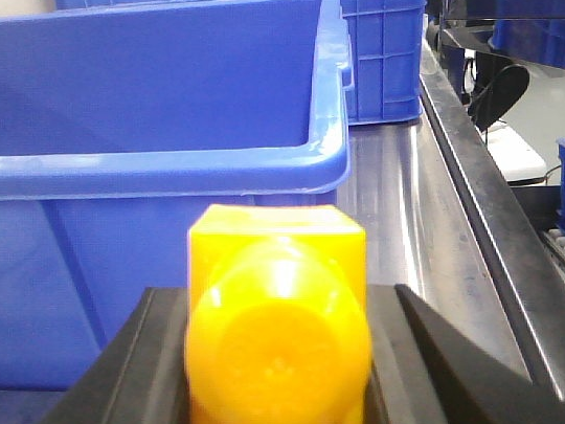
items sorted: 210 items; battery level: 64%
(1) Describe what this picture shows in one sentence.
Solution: A dark gripper holds a glossy yellow and orange object in front of a large blue bin, with a metal surface and more blue bins behind it.
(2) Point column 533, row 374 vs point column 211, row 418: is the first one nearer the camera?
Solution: No
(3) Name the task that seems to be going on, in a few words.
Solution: moving a held object near a blue bin
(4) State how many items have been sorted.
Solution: 210 items
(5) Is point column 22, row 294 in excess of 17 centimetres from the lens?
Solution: Yes
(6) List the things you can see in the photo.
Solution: blue bins, yellow-orange object, dark gripper fingers, metal surface
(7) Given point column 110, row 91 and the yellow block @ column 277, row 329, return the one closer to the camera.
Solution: yellow block @ column 277, row 329
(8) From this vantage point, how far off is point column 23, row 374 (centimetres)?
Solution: 32.1
